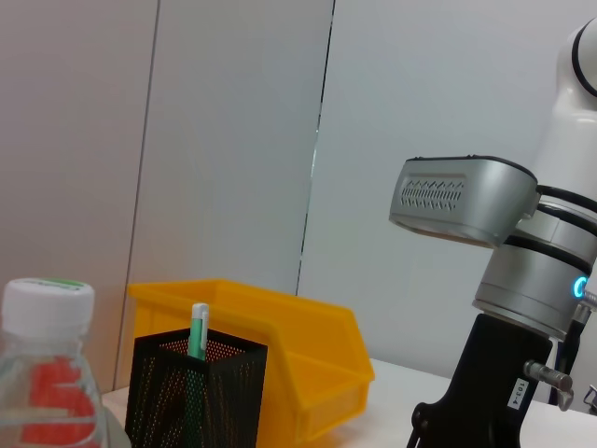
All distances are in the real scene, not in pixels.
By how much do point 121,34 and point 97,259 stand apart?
8.56 inches

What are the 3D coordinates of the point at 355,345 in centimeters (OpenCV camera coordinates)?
(6.4, 12.0, 57.2)

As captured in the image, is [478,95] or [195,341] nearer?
[195,341]

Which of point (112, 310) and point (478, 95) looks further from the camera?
point (478, 95)

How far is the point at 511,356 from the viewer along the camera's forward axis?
1.178ft

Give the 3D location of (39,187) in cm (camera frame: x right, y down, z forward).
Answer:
(-21.6, -3.4, 49.0)

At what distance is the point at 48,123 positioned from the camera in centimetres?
48.8

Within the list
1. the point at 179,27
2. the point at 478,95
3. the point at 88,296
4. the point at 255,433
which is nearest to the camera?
the point at 88,296

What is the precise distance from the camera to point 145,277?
62.2 cm

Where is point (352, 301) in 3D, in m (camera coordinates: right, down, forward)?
(0.096, 0.122, 0.914)

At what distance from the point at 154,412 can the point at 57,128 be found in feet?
0.85

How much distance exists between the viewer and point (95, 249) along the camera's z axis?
1.818 feet

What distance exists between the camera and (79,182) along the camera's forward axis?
1.725 feet

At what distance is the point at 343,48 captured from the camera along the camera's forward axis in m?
0.92

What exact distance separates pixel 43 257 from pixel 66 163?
0.09 metres

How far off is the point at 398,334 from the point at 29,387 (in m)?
0.73

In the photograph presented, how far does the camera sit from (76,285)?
0.23 metres

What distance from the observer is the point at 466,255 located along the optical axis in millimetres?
846

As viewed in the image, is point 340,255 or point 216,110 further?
point 340,255

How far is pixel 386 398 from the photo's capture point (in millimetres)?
697

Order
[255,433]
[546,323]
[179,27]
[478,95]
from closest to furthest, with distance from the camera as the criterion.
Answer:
[546,323] → [255,433] → [179,27] → [478,95]

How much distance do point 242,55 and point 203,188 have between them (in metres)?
0.18

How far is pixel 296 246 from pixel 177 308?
1.356ft
